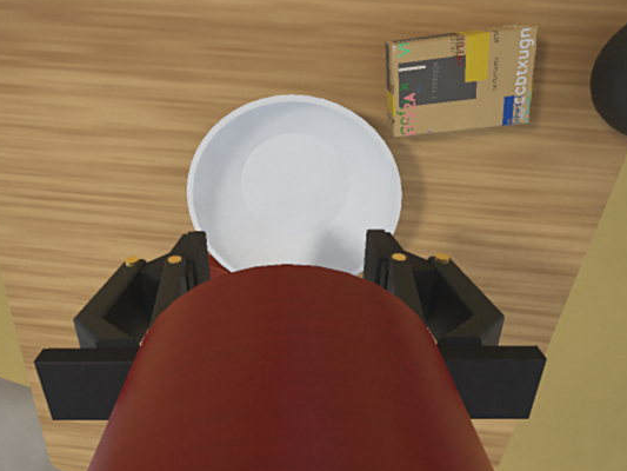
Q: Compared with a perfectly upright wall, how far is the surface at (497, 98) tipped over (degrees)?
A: 90°
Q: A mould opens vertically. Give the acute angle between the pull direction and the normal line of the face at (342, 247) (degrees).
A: 42°
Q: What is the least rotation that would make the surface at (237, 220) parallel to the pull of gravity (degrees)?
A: 56°
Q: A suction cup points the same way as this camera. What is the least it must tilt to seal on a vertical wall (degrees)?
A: 62°
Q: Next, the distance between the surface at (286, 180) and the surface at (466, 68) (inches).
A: 4.4 inches
